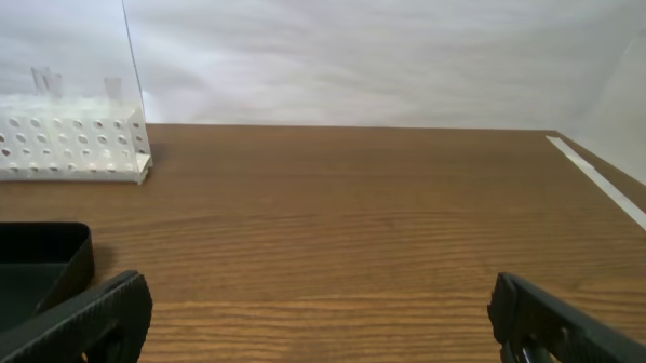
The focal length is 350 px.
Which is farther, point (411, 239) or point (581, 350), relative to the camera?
point (411, 239)

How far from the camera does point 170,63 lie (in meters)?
0.550

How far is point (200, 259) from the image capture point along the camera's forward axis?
34.0 cm

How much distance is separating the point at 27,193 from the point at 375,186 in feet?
1.392

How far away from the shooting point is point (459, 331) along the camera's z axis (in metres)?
0.292

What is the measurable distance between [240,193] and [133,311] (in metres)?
0.353

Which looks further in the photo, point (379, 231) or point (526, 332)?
point (379, 231)

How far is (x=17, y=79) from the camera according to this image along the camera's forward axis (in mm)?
535

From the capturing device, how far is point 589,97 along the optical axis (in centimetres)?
67.3

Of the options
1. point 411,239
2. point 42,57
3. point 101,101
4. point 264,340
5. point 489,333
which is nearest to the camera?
point 264,340

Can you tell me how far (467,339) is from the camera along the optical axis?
0.286m

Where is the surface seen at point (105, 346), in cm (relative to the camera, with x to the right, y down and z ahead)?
(-5.2, 3.9, 8.2)

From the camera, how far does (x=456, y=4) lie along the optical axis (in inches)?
21.90

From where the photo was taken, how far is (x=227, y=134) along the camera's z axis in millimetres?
582

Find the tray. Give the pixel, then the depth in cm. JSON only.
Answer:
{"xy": [29, 261], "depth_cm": 31.6}

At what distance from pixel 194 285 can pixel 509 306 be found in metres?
0.283

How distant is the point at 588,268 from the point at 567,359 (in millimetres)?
384

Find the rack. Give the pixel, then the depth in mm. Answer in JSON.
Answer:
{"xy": [63, 148], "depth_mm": 415}

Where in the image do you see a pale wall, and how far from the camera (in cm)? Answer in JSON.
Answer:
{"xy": [353, 52], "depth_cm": 57.7}

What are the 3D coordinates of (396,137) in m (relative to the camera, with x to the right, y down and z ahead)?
(0.128, -0.076, 0.617)
